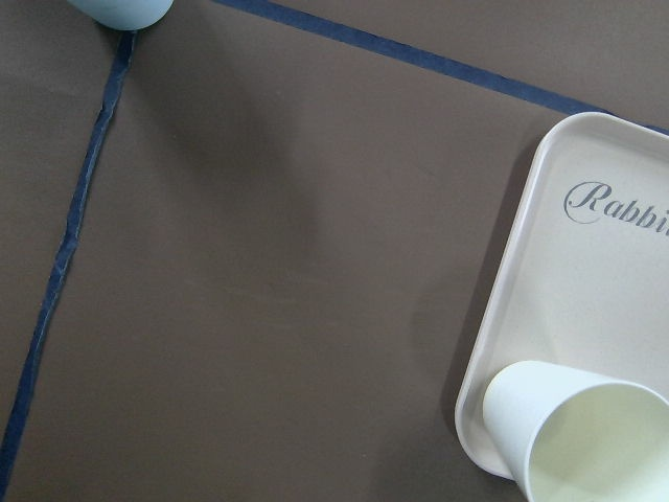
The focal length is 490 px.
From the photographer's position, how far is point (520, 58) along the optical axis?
0.294m

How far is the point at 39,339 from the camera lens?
0.281 meters

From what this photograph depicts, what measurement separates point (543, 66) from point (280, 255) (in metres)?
0.196

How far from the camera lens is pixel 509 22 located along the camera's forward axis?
0.293 meters

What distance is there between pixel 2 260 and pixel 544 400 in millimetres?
303

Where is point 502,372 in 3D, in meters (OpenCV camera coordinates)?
(0.099, 0.070, 0.288)

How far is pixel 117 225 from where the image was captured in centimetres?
28.2

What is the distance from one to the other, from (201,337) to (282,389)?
0.057 m

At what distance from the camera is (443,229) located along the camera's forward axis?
0.963 ft

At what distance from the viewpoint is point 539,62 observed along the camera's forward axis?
29.5cm

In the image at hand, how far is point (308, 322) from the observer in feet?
0.951

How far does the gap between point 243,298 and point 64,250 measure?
0.106 m

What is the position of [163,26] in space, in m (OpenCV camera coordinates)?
(-0.099, -0.132, 0.282)

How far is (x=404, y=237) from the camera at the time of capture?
0.292 meters

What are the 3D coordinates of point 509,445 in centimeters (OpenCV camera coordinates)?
(8.7, 9.5, 24.2)

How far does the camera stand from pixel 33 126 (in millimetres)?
279

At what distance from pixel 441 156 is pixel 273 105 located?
105 mm

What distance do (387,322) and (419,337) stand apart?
0.022 meters
